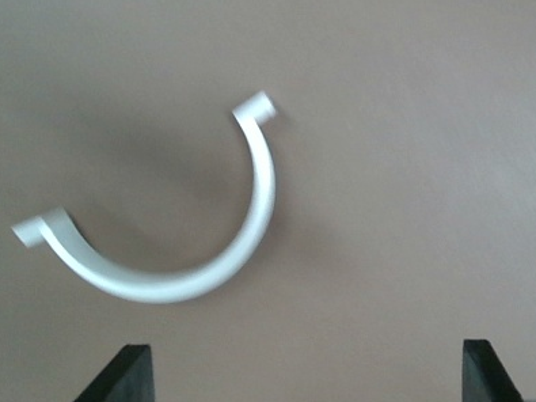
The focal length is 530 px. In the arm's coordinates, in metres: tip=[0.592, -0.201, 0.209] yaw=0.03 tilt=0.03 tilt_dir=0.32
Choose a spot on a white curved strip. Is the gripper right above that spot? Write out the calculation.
White curved strip: at (54, 230)
Where the gripper would land: (322, 218)
Error right in the picture ~ -0.184 m
Error up in the picture ~ 0.000 m
Picture right, in the arm's axes = (cos(yaw), sin(yaw)) = (cos(0.03), sin(0.03)) = (1.000, 0.030)
Picture up, in the arm's axes = (-sin(yaw), cos(yaw)) = (-0.030, 1.000)
Move = error right * picture right + error up * picture up = -0.184 * (1.000, 0.030) + 0.000 * (-0.030, 1.000) = (-0.184, -0.006) m
Goal = tip + move = (0.592, -0.201) + (-0.184, -0.006) = (0.408, -0.207) m
Distance to move = sqrt((-0.184)**2 + (-0.006)**2) = 0.184 m
Lined up (within 0.02 m)? 0.184 >= 0.02, so no
